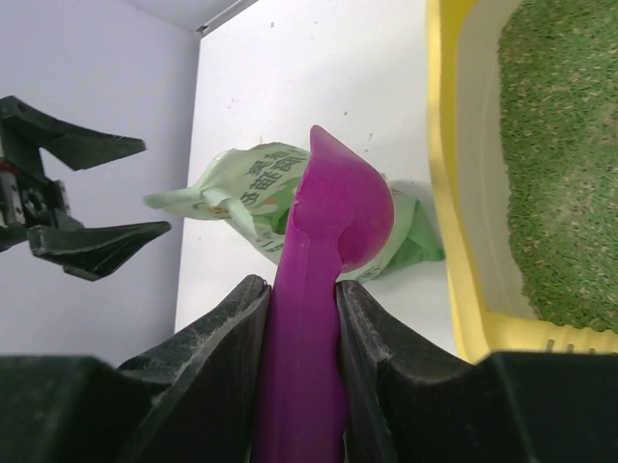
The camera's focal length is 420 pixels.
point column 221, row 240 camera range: 30.5 inches
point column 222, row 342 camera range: 3.1 inches
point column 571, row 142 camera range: 13.4 inches
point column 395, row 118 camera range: 19.7 inches
